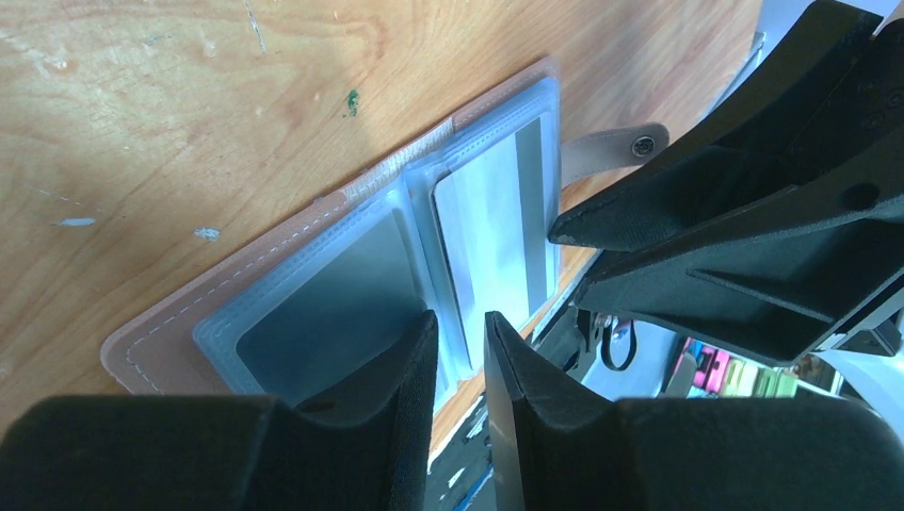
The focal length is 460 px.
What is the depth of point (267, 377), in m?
0.108
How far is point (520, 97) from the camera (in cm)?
15.8
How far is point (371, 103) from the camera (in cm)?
11.3
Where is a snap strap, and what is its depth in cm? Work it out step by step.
Position in the image: (597, 153)
Opposite edges: (607, 130), (618, 168)
Size in the image = √((618 - 607)² + (168 - 130)²) = 40 px
Physical size ≈ 1.9 cm
Depth = focal length · physical size / size in the image = 460 · 1.9 / 40 = 21.9 cm
